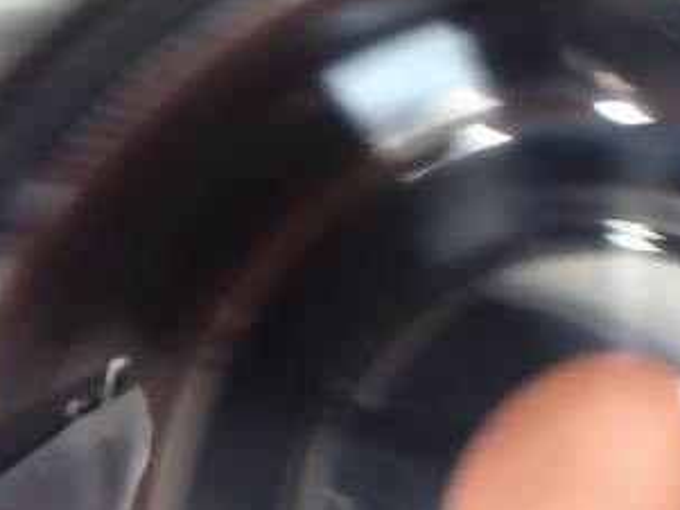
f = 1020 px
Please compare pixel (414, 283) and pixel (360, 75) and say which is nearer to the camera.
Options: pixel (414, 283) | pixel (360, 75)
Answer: pixel (360, 75)
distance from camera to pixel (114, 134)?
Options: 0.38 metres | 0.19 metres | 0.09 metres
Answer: 0.19 metres
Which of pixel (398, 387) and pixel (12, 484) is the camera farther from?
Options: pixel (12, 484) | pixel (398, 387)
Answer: pixel (398, 387)
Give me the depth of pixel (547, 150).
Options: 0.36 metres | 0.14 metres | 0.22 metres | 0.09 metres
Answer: 0.22 metres
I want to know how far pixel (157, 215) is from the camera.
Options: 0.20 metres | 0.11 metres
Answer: 0.20 metres
